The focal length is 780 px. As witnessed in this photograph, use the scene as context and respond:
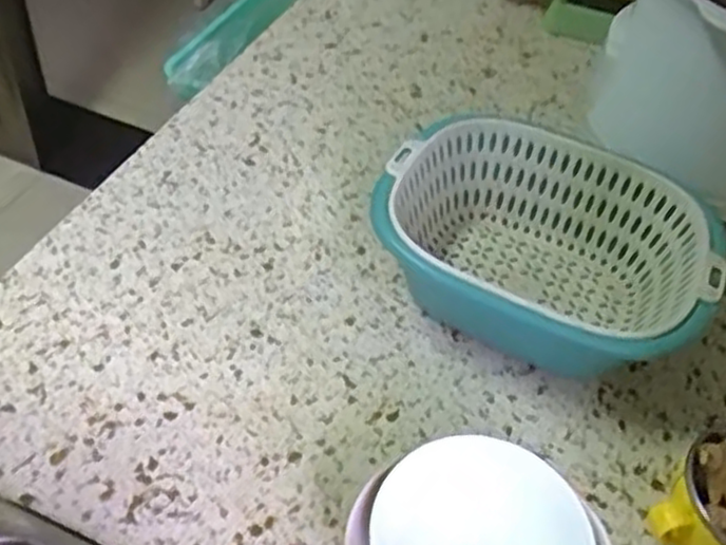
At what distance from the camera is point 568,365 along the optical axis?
526 millimetres

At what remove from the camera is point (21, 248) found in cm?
162.9

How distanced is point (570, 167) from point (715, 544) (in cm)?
29.4

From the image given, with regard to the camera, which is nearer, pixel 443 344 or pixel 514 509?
pixel 514 509

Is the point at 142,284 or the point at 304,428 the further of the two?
the point at 142,284

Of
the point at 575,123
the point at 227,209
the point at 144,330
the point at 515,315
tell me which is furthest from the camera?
the point at 575,123

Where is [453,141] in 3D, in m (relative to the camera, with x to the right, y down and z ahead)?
(0.071, -0.103, 0.614)

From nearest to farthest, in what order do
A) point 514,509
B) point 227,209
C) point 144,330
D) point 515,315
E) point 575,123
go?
1. point 514,509
2. point 515,315
3. point 144,330
4. point 227,209
5. point 575,123

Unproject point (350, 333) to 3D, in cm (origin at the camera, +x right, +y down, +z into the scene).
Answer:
(-0.9, 4.4, 56.5)

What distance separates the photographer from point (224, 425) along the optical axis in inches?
19.83

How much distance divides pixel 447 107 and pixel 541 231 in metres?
0.191

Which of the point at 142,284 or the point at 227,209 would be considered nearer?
the point at 142,284

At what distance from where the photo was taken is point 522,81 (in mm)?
810

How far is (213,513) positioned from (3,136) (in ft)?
5.254

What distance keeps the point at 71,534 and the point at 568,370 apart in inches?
12.87

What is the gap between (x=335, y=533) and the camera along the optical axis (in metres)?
0.461

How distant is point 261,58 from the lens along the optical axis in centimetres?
78.8

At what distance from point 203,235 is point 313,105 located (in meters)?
0.198

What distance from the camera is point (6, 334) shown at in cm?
53.5

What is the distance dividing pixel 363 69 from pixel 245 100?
134mm

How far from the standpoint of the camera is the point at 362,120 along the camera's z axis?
29.26 inches

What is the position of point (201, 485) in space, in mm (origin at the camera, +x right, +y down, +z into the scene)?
(-98, 129, 474)

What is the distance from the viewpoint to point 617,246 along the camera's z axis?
2.013 feet
